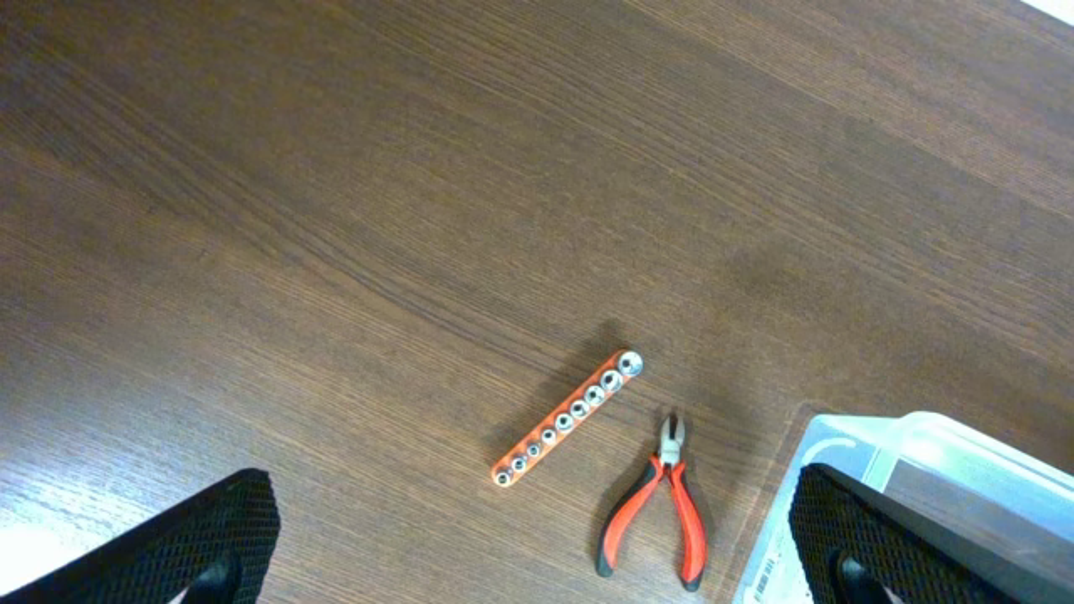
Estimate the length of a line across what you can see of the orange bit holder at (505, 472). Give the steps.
True size ≈ 12.2 cm
Edges: (496, 484), (634, 355)
Size in the image = sqrt((634 - 496)^2 + (484 - 355)^2) = 189 px
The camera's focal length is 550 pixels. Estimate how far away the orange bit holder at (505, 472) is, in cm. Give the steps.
Depth = focal length * true size / size in the image = 550 * 12.2 / 189 = 35.5 cm
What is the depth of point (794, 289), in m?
0.383
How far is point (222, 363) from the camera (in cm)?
34.9
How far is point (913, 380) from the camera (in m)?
0.383
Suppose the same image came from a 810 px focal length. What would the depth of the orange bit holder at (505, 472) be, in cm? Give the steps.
Depth = focal length * true size / size in the image = 810 * 12.2 / 189 = 52.3 cm
